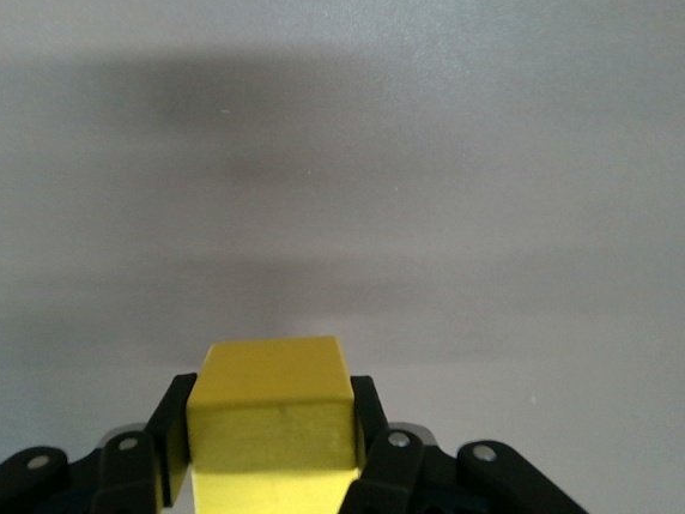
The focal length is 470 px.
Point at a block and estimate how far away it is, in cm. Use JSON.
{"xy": [272, 412], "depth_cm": 13.1}
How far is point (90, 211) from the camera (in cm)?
22.1
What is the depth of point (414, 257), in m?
0.228
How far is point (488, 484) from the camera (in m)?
0.096
